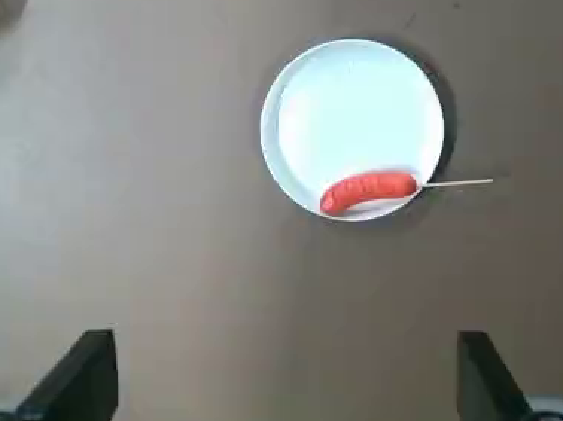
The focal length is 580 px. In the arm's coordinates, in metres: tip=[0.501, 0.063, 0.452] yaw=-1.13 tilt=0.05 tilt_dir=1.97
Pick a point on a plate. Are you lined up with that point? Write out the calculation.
Plate: at (349, 118)
Spot straight below the gripper: (338, 138)
Offset right in the image ≈ 0.011 m
Offset up in the image ≈ 0.021 m
Image right, in the arm's axes = (cos(yaw), sin(yaw)) = (cos(-1.13), sin(-1.13)) = (0.427, -0.904)
Image up, in the arm's axes = (-sin(yaw), cos(yaw)) = (0.904, 0.427)
Move = offset right × image right + offset up × image up = 0.011 × (0.427, -0.904) + 0.021 × (0.904, 0.427) = (0.024, -0.001) m
Target = tip + move = (0.501, 0.063) + (0.024, -0.001) = (0.525, 0.062) m
Length of the move = √(0.024² + (-0.001)²) = 0.024 m
Lined up (within 0.02 m)? 0.024 ≥ 0.02, so no
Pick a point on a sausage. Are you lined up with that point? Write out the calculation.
Sausage: at (368, 194)
Spot straight below the gripper: (338, 138)
Offset right in the image ≈ 0.030 m
Offset up in the image ≈ -0.053 m
Image right, in the arm's axes = (cos(yaw), sin(yaw)) = (cos(-1.13), sin(-1.13)) = (0.427, -0.904)
Image up, in the arm's axes = (-sin(yaw), cos(yaw)) = (0.904, 0.427)
Move = offset right × image right + offset up × image up = 0.030 × (0.427, -0.904) + (-0.053) × (0.904, 0.427) = (-0.035, -0.050) m
Target = tip + move = (0.501, 0.063) + (-0.035, -0.050) = (0.466, 0.013) m
Length of the move = √((-0.035)² + (-0.050)²) = 0.061 m
Lined up (within 0.02 m)? 0.061 ≥ 0.02, so no
